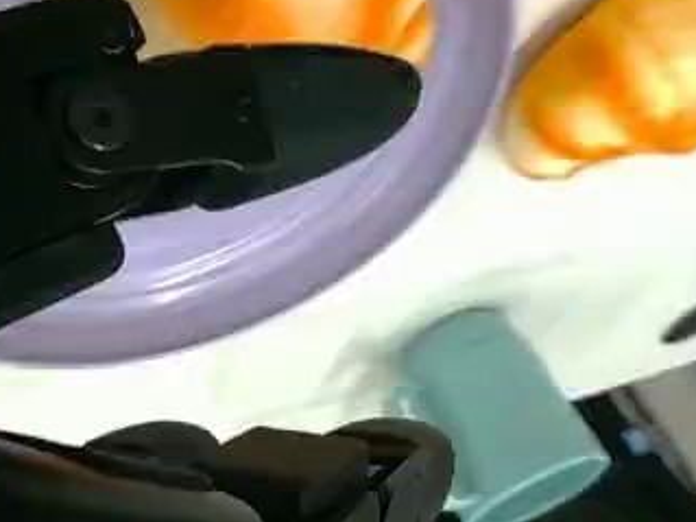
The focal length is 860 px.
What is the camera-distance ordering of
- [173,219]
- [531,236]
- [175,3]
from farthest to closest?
[531,236] > [173,219] > [175,3]

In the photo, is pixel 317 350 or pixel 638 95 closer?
pixel 638 95

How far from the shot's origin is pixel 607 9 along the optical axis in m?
0.291

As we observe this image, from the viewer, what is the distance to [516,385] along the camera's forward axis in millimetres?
432

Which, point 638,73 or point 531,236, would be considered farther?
point 531,236

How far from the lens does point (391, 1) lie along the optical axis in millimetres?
202

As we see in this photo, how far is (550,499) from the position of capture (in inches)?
17.86

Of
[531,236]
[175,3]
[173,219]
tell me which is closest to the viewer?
[175,3]

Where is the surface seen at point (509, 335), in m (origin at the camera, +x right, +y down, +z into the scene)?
(0.084, 0.039, 0.454)

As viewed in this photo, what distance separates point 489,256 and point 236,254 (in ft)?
0.497

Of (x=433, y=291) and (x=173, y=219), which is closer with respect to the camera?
(x=173, y=219)

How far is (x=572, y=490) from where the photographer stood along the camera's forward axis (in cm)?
45.6

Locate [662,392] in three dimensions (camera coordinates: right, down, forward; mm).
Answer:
(720, 305, 2002)

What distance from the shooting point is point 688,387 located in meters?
1.971

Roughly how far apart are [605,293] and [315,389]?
0.185 metres

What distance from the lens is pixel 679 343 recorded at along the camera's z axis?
648 millimetres

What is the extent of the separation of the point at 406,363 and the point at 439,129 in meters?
0.191

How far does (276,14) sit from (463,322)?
28.8 cm

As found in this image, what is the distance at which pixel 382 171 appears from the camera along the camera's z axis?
0.993ft

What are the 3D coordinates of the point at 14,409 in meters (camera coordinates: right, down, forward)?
(-0.138, 0.061, 0.341)

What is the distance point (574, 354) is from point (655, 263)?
95 mm

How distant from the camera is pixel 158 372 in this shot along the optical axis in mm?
370

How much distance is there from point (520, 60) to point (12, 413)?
0.242m
